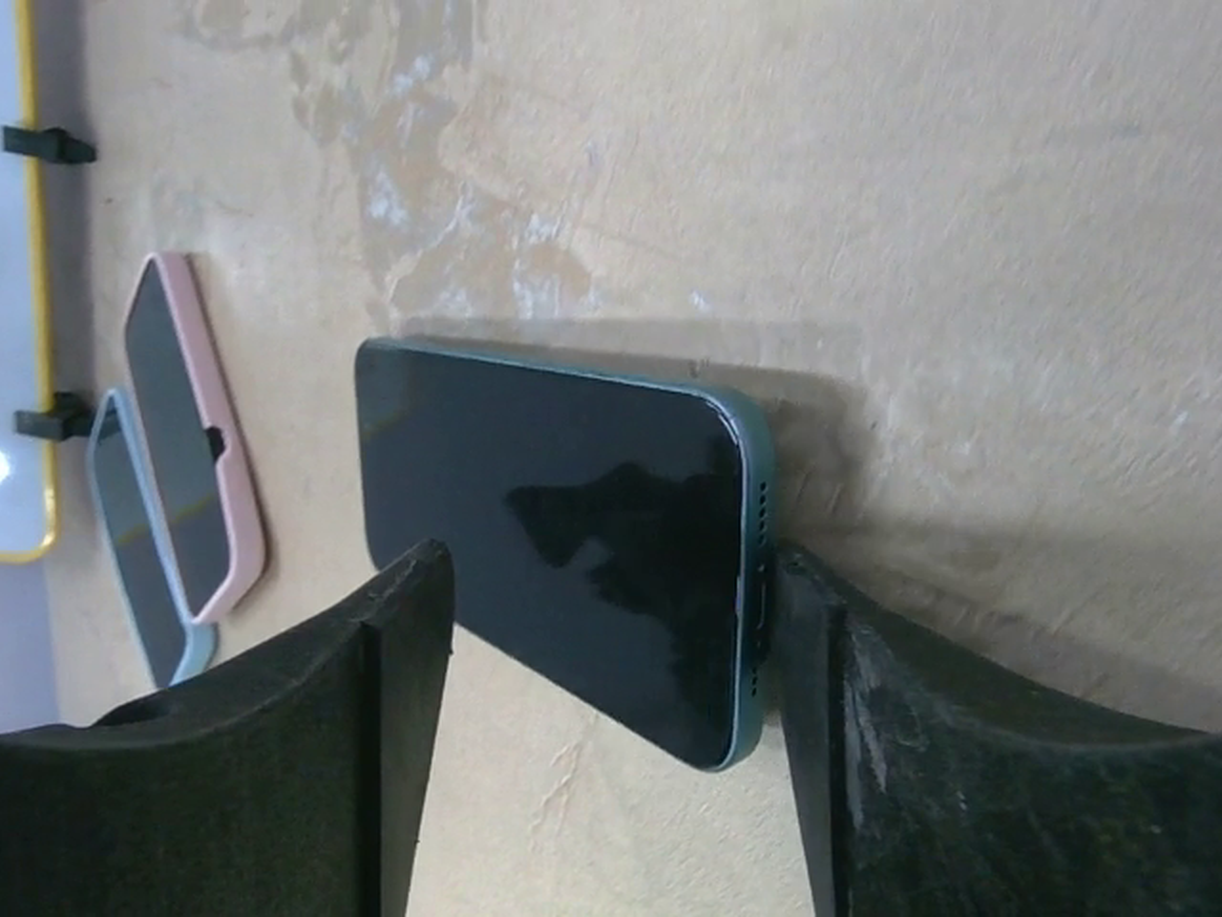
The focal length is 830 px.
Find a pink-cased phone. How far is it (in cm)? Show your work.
Pixel: (212, 587)
Endpoints: (148, 258), (228, 612)
Apparent size = √((228 − 148)² + (612 − 258)²) = 363 px
Actual size ≈ 15.3 cm
Distance = focal length × actual size ÷ apparent size = 830 × 15.3 ÷ 363 = 35.0 cm
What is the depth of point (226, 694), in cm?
8.0
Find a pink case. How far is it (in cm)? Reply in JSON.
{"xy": [247, 535], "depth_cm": 31.1}
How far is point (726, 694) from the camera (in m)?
0.14
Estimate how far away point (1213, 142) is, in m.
0.10
